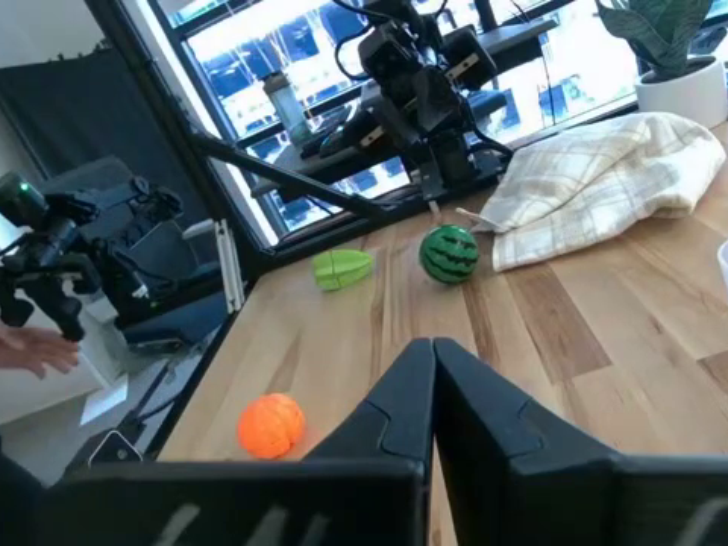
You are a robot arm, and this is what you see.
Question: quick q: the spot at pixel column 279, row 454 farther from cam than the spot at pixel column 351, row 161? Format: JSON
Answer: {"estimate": false}

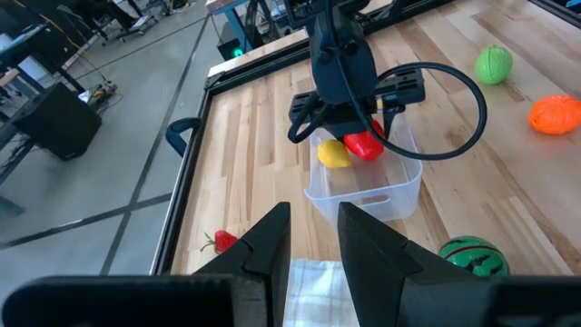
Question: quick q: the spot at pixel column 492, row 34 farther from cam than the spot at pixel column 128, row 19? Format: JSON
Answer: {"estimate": false}

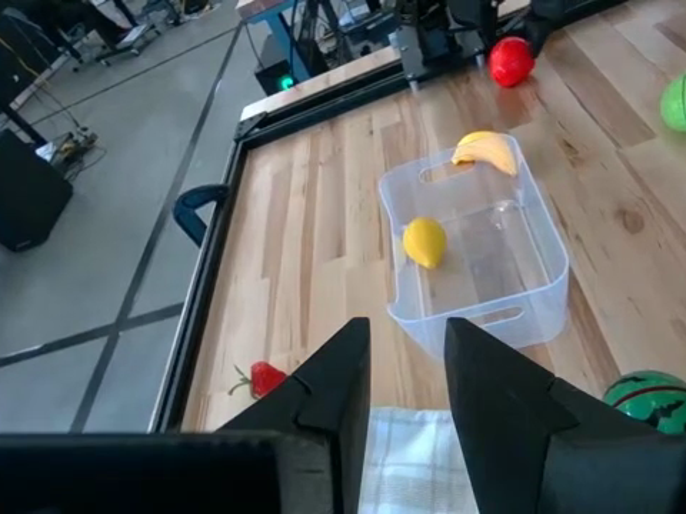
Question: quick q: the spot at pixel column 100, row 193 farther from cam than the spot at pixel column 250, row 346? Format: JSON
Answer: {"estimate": true}

